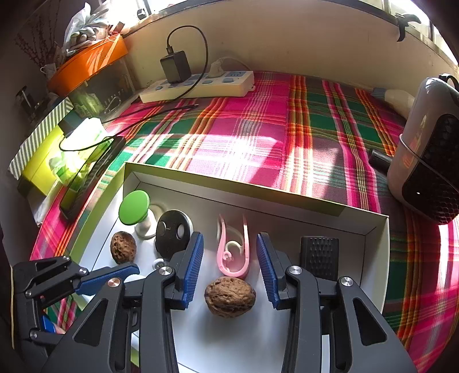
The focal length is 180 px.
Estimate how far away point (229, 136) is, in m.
0.20
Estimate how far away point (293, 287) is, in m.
0.07
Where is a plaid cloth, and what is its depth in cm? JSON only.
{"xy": [301, 135], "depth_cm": 18.8}
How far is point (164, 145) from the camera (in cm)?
22.1
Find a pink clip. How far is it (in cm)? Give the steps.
Location: (227, 263)
Endpoints: (218, 246), (248, 246)
Size in the image = 248 - 218 = 30 px
True size ≈ 2.2 cm
Depth = focal length · true size / size in the image = 180 · 2.2 / 30 = 13.2 cm
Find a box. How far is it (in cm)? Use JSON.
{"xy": [249, 342], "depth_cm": 8.8}
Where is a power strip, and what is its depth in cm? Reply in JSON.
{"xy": [233, 83], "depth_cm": 25.0}
